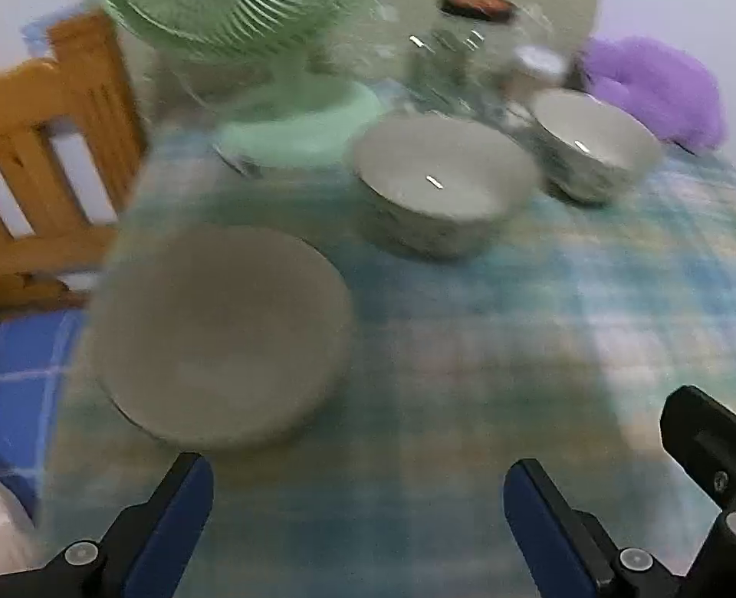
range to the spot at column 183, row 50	29.4 centimetres.
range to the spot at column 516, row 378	27.6 centimetres.
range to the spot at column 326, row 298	23.0 centimetres.
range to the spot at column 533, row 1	43.9 centimetres.
